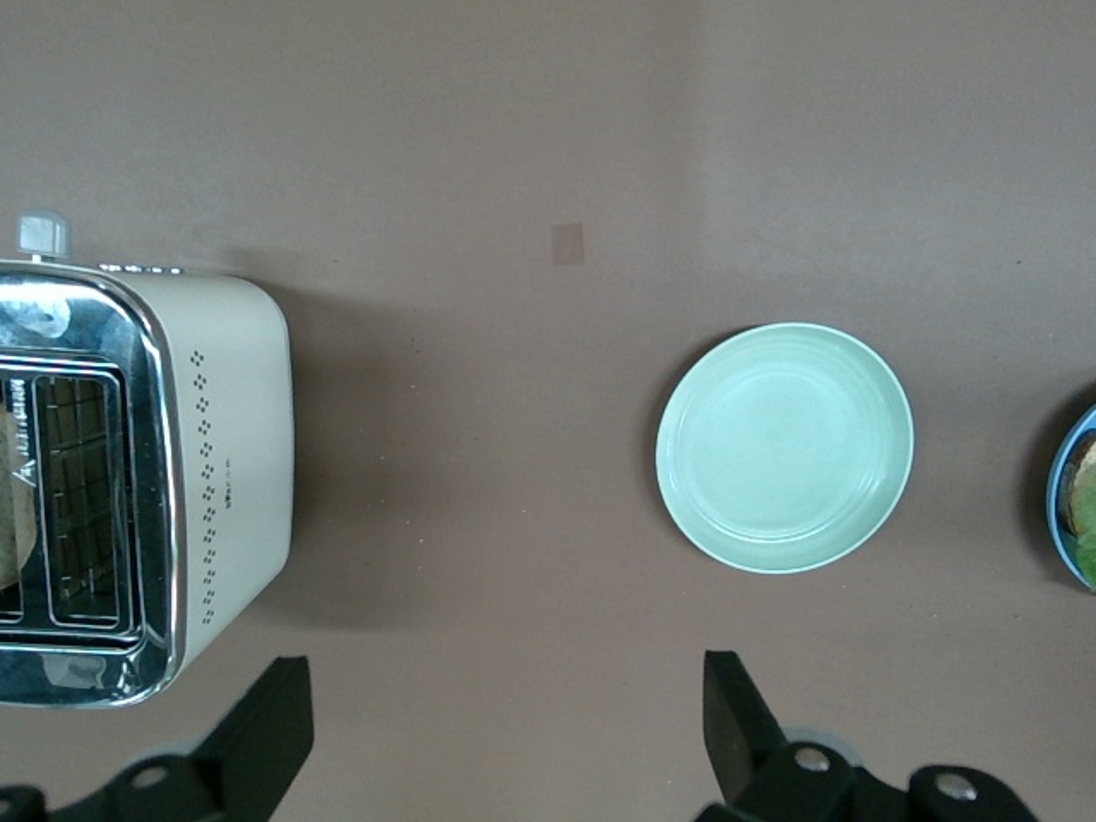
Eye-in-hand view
(1) Within the frame, could more equal-width items be lined up side by side to the right of the mint-green plate near column 785, row 432 than to its left?
Solution: no
(2) Someone directly in front of the camera, looking back at it, wants to face the toaster. Should they turn left or right?
Solution: right
